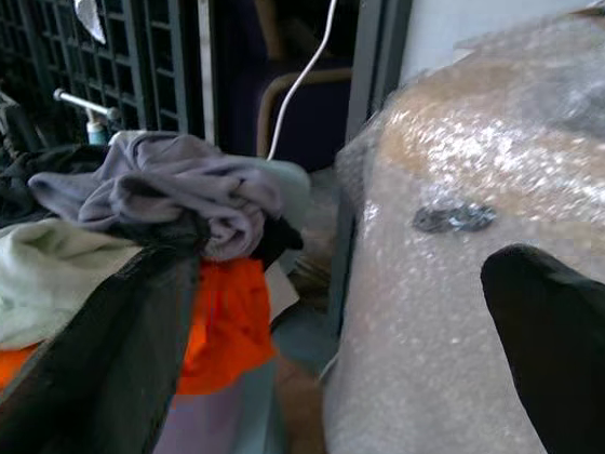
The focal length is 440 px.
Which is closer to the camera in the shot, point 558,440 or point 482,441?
point 558,440

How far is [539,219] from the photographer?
250 millimetres

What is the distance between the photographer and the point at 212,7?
4.508 ft

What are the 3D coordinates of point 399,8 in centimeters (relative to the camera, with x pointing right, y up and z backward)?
(17.7, 40.0, -80.4)

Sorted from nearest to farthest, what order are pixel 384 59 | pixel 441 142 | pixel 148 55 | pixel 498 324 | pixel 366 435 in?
pixel 498 324 → pixel 441 142 → pixel 366 435 → pixel 384 59 → pixel 148 55

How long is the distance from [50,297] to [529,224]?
0.326 meters

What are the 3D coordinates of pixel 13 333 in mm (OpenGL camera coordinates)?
(-211, -78, -327)

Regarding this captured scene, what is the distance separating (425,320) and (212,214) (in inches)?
8.92

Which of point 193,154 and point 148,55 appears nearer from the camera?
point 193,154

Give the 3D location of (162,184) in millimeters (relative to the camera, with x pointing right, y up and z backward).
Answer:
(-129, 40, -412)

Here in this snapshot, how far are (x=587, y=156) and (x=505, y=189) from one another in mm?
46

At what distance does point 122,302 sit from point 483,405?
0.934ft

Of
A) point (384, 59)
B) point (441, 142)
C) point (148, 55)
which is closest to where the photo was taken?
point (441, 142)

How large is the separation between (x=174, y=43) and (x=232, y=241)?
1.134 meters

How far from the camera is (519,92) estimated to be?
26.2cm

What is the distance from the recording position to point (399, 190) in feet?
1.059

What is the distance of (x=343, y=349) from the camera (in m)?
0.425

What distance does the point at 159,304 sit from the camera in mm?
78

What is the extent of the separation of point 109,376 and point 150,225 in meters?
0.369

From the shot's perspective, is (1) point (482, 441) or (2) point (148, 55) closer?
(1) point (482, 441)

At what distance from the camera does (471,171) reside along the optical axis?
0.908 feet

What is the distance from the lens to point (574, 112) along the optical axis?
0.784ft

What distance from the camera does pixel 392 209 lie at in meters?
0.329
